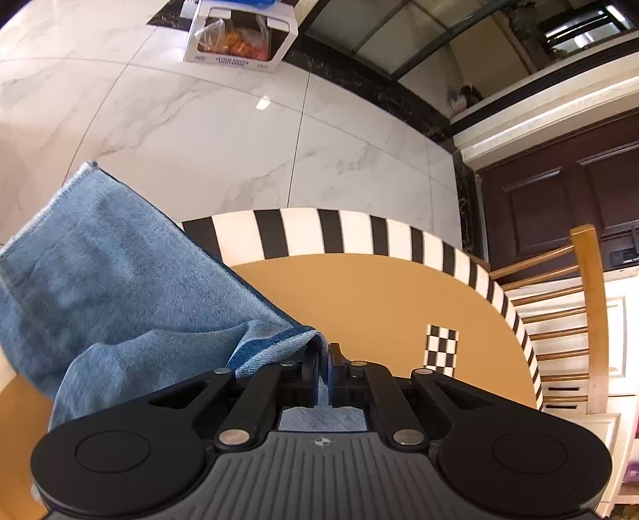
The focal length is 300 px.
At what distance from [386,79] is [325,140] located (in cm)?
62.1

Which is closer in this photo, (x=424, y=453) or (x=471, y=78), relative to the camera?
(x=424, y=453)

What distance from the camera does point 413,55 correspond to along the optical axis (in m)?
1.213

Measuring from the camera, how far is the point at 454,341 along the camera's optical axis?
27.4 cm

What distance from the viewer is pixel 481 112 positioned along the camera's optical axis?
1.548 meters

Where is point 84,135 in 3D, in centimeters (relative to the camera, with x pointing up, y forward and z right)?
(47.1, 67.5, -80.4)

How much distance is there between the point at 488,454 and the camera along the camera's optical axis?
0.049 meters

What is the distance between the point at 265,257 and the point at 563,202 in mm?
1810

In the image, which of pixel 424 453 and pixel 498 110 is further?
pixel 498 110

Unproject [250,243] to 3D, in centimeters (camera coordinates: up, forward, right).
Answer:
(2.1, 18.7, -4.6)

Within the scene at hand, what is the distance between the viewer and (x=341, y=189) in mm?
1195

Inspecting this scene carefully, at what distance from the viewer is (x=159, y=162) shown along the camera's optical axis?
0.820 metres

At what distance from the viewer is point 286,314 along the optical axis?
0.621 feet

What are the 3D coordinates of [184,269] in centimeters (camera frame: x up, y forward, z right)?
(0.4, 15.7, -7.9)

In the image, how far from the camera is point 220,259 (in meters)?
0.179

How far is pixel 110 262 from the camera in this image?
137mm

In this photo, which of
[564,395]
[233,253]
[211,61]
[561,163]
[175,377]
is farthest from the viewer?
[561,163]

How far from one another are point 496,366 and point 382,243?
235 mm

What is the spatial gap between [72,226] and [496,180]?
211.5 centimetres

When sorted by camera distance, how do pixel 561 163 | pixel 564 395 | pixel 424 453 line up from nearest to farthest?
pixel 424 453, pixel 564 395, pixel 561 163

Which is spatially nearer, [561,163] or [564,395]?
[564,395]

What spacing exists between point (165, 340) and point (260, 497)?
0.117 meters

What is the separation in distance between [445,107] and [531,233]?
1.083 meters
